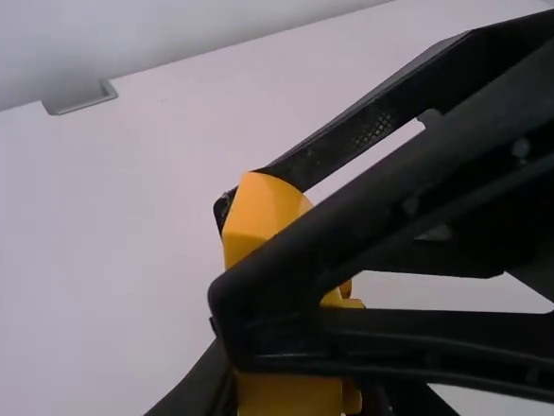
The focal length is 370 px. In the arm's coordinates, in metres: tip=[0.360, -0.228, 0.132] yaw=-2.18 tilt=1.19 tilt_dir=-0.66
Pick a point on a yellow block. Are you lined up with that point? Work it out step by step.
Yellow block: at (288, 394)
Where the gripper would land if it went straight down: (303, 326)
Gap right in the picture ≈ -0.004 m
Gap up in the picture ≈ -0.019 m
Picture right, in the arm's axes = (cos(yaw), sin(yaw)) = (cos(-2.18), sin(-2.18)) = (-0.572, -0.820)
Picture up, in the arm's axes = (-sin(yaw), cos(yaw)) = (0.820, -0.572)
Move = gap right × picture right + gap up × picture up = -0.004 × (-0.572, -0.820) + (-0.019) × (0.820, -0.572) = (-0.013, 0.014) m
New position = tip + move = (0.360, -0.228) + (-0.013, 0.014) = (0.347, -0.214) m
Distance to move = √((-0.013)² + 0.014²) = 0.019 m
Lined up (within 0.02 m)? 0.019 < 0.02, so yes
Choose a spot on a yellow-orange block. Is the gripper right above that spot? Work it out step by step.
Yellow-orange block: at (261, 211)
Where the gripper would land if it went straight down: (303, 326)
Gap right in the picture ≈ -0.012 m
Gap up in the picture ≈ 0.009 m
Picture right, in the arm's axes = (cos(yaw), sin(yaw)) = (cos(-2.18), sin(-2.18)) = (-0.572, -0.820)
Picture up, in the arm's axes = (-sin(yaw), cos(yaw)) = (0.820, -0.572)
Move = gap right × picture right + gap up × picture up = -0.012 × (-0.572, -0.820) + 0.009 × (0.820, -0.572) = (0.014, 0.005) m
New position = tip + move = (0.360, -0.228) + (0.014, 0.005) = (0.374, -0.223) m
Distance to move = √(0.014² + 0.005²) = 0.015 m
Lined up (within 0.02 m)? 0.015 < 0.02, so yes
